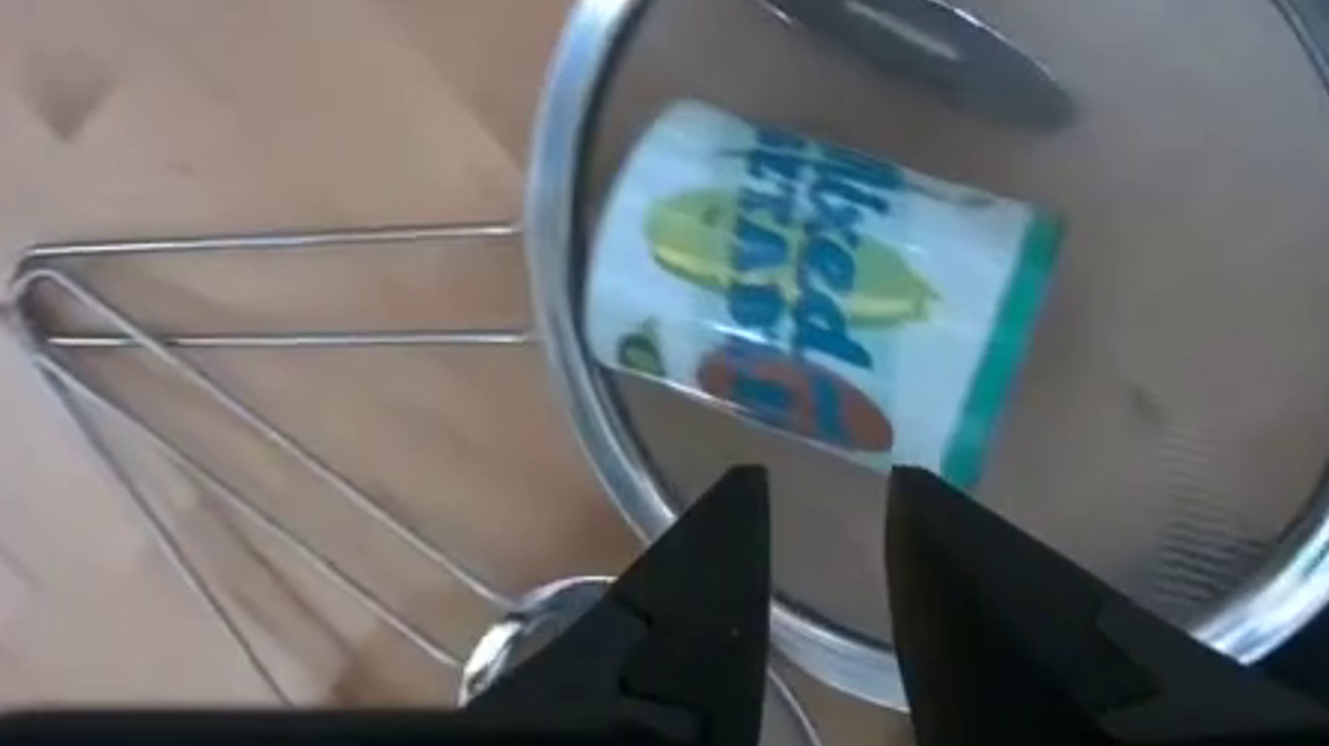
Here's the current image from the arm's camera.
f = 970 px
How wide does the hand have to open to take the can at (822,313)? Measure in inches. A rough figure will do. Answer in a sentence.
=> Measured across, the can at (822,313) comes to 2 in.
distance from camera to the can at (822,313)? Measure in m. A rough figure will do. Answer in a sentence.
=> The can at (822,313) has a depth from the camera of 0.17 m.
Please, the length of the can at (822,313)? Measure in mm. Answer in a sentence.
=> End to end, the can at (822,313) spans about 80 mm.
